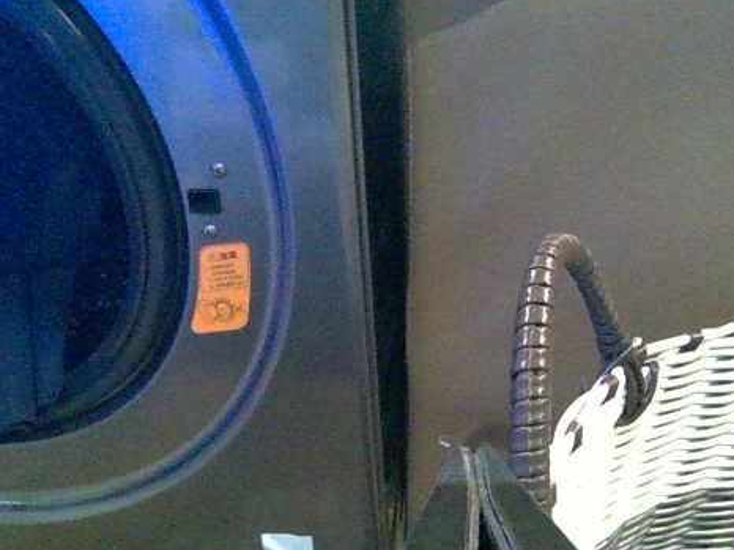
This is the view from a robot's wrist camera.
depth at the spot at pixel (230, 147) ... 35 cm
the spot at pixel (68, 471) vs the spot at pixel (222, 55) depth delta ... 15 cm
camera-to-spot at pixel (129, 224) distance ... 39 cm
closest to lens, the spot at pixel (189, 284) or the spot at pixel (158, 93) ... the spot at pixel (158, 93)
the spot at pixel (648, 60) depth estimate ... 32 cm
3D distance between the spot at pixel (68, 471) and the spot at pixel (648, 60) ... 49 cm
